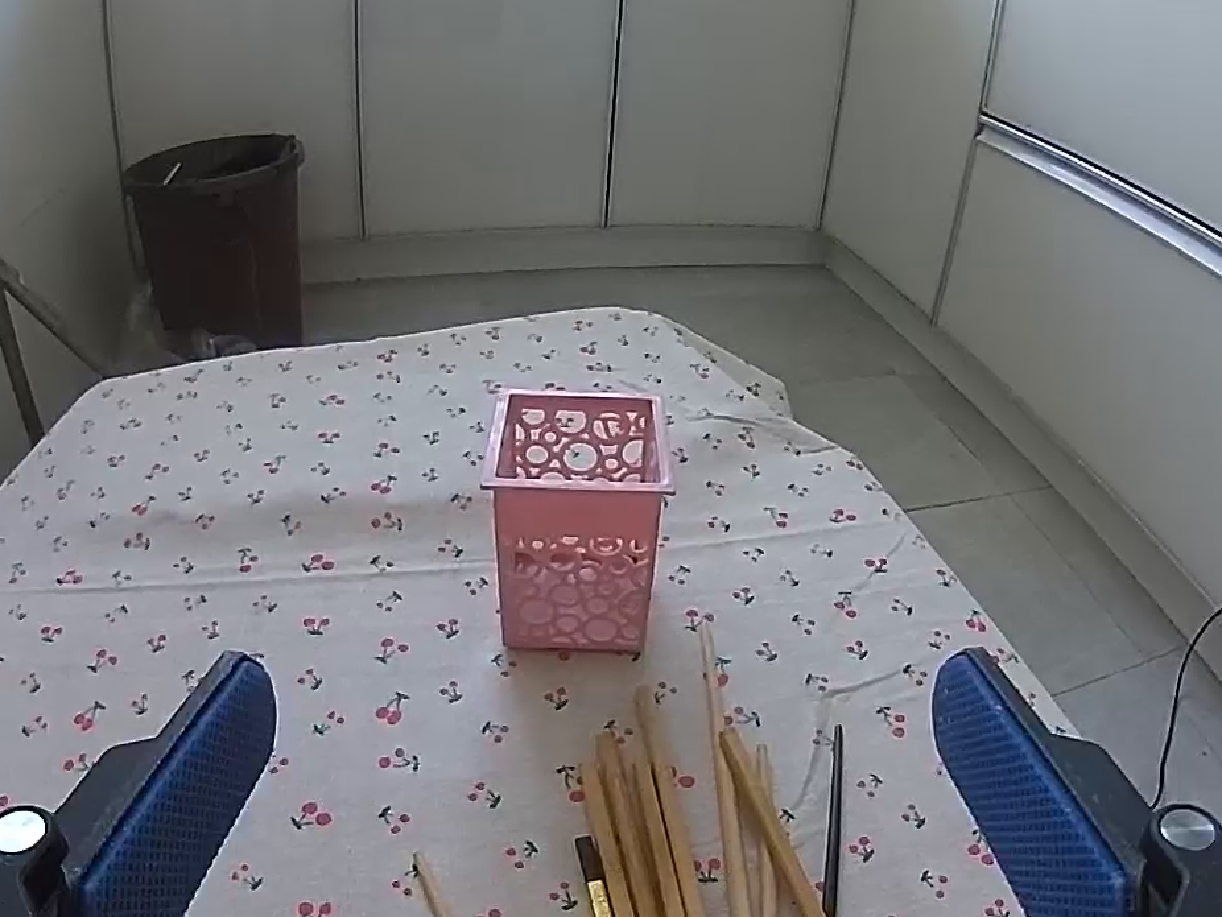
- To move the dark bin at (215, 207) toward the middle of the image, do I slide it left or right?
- Right
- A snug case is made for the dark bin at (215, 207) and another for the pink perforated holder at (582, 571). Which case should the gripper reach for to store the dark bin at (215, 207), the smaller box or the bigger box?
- The bigger box
